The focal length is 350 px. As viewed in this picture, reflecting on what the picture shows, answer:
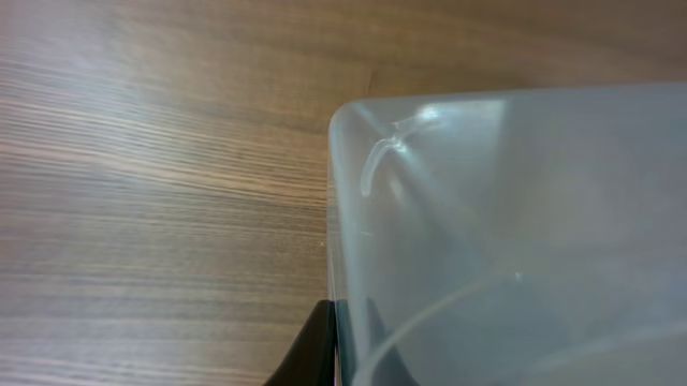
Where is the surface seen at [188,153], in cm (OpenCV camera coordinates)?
(-10.1, -2.6, 22.5)

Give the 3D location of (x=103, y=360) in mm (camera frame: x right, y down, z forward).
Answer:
(-156, 108, 224)

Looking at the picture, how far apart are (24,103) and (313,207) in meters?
0.188

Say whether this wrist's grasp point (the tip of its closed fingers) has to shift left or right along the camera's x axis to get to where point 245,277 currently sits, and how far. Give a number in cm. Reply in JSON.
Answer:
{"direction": "left", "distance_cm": 6.6}

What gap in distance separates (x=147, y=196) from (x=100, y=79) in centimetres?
7.8

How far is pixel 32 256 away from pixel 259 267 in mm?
138

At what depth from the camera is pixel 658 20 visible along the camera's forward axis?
27.5 cm

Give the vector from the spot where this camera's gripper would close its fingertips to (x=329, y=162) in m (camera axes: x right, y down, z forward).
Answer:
(-0.009, -0.056, 0.144)

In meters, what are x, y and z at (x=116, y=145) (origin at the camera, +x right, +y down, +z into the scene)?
(-0.144, -0.031, 0.219)

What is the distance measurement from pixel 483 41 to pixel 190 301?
275 millimetres

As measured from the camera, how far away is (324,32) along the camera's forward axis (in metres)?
0.235

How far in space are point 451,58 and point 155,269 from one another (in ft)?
0.820

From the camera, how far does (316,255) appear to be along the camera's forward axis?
24.2cm

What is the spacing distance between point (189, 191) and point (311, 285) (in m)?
0.103

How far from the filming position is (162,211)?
225mm

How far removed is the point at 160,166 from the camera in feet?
0.732

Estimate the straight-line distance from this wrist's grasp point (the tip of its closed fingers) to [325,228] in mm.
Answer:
147

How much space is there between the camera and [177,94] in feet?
0.730

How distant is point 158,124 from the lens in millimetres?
222

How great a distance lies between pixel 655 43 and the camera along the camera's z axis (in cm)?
27.6

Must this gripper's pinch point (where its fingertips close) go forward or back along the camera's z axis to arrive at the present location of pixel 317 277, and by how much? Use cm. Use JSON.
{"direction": "forward", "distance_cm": 14.7}

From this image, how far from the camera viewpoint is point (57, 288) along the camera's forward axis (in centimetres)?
21.7
